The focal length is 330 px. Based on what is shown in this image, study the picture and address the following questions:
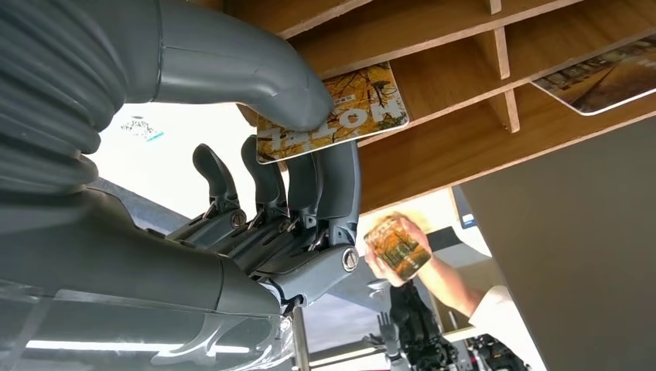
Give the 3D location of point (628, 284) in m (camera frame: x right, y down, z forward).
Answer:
(0.190, 0.060, 0.208)

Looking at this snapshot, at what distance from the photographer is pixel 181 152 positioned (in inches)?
11.95

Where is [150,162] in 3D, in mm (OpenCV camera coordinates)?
(-163, -25, 306)

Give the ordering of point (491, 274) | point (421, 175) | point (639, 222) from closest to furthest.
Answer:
1. point (421, 175)
2. point (639, 222)
3. point (491, 274)

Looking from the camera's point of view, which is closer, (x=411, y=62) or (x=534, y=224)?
(x=411, y=62)

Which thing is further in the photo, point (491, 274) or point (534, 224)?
point (491, 274)

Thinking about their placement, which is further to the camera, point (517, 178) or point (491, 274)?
point (491, 274)

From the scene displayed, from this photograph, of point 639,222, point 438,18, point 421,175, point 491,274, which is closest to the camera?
point 438,18

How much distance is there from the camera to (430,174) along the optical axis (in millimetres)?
157

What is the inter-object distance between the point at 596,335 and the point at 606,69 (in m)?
0.168

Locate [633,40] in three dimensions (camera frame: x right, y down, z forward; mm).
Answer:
(112, -54, 121)

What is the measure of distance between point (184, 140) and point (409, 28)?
0.229 m

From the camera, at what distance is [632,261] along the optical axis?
21.5 cm

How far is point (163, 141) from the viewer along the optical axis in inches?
10.98

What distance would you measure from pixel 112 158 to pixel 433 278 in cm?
59.1

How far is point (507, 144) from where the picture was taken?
0.487 ft

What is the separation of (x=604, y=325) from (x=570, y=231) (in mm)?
69

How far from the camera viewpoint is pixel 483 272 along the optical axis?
270.9 centimetres

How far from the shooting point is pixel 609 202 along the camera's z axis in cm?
24.5

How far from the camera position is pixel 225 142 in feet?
1.015

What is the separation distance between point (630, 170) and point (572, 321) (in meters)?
0.132

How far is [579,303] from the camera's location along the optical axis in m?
0.213
